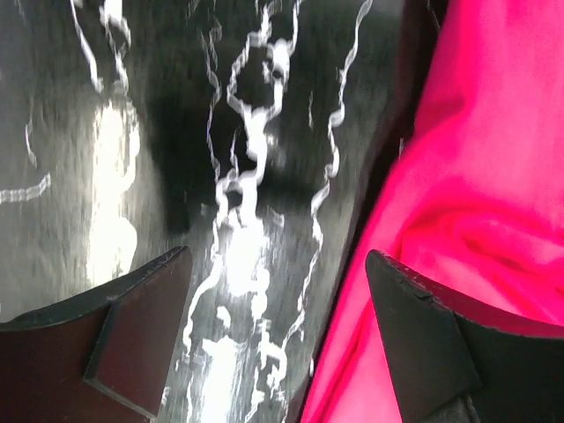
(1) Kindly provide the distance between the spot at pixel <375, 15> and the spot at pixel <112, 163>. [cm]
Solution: ~12.7 cm
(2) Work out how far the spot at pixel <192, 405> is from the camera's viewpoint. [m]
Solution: ~0.207 m
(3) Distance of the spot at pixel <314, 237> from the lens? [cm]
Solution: ~17.8 cm
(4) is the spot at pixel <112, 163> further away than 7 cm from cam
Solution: Yep
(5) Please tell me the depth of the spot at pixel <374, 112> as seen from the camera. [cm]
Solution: ~15.8 cm
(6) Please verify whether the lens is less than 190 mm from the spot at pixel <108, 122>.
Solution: Yep
